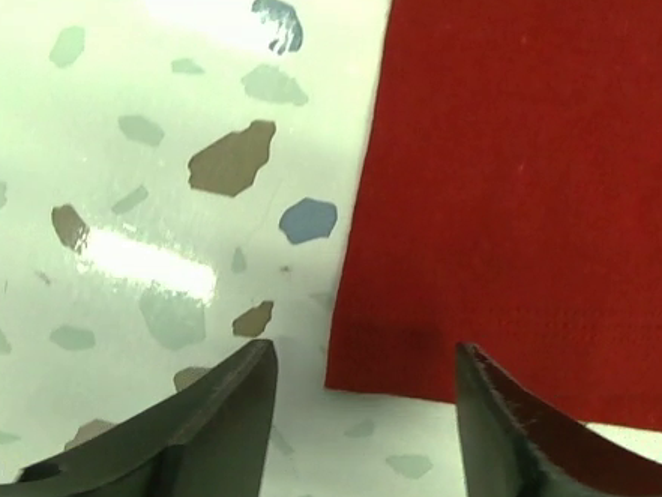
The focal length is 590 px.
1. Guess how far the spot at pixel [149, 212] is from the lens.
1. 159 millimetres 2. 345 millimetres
1
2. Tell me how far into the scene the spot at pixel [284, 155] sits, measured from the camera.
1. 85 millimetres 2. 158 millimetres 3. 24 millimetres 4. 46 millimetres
2
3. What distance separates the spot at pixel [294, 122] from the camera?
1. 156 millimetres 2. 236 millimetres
1
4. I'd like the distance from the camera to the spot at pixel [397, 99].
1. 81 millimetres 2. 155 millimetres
2
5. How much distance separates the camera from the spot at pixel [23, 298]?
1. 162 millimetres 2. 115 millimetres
1
